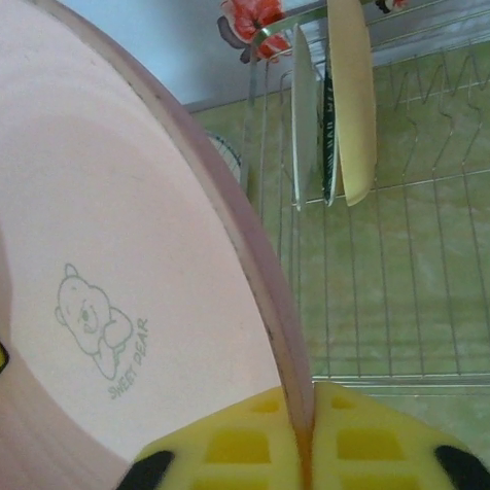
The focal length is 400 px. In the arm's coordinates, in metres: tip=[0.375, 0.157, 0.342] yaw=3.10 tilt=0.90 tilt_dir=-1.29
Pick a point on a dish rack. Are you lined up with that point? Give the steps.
Dish rack: at (473, 273)
Going straight down, the gripper lands at: (438, 411)
Error right in the picture ≈ 0.053 m
Error up in the picture ≈ 0.126 m
Picture right, in the arm's axes = (cos(yaw), sin(yaw)) = (cos(3.10), sin(3.10)) = (-0.999, 0.042)
Picture up, in the arm's axes = (-sin(yaw), cos(yaw)) = (-0.042, -0.999)
Move = error right × picture right + error up × picture up = 0.053 × (-0.999, 0.042) + 0.126 × (-0.042, -0.999) = (-0.058, -0.124) m
New position = tip + move = (0.375, 0.157) + (-0.058, -0.124) = (0.317, 0.033) m
Distance to move = √((-0.058)² + (-0.124)²) = 0.137 m
Lined up (within 0.02 m)? 0.137 ≥ 0.02, so no
